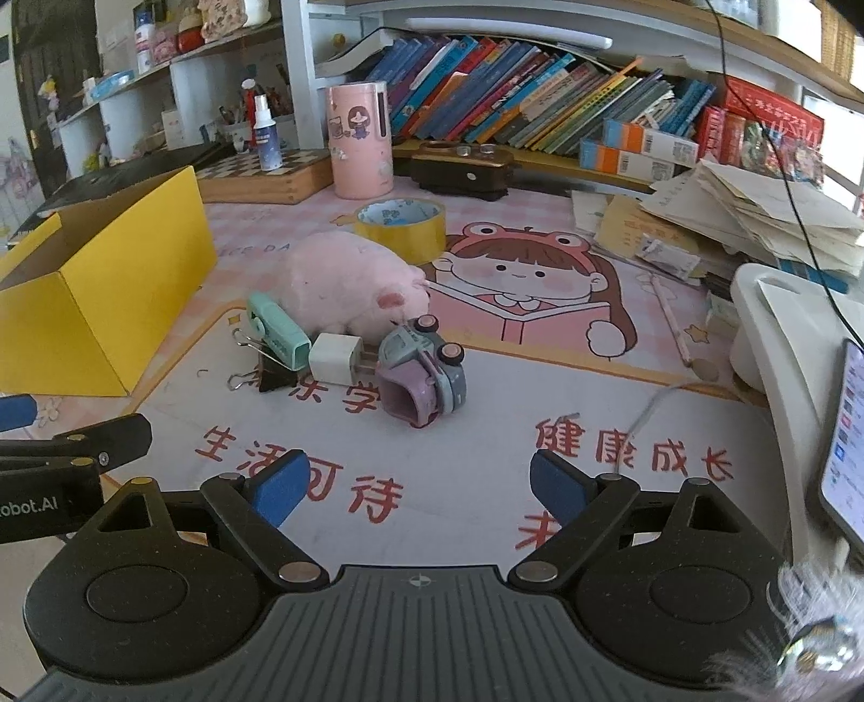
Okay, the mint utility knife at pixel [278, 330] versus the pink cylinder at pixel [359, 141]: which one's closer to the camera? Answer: The mint utility knife
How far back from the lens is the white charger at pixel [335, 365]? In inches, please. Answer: Roughly 9.8 in
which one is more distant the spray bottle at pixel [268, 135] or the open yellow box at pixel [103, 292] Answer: The spray bottle
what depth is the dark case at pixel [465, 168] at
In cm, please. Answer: Roughly 48.3 cm
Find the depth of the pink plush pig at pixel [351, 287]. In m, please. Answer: Roughly 0.249 m
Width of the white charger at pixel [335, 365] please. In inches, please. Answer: Roughly 1.3 in
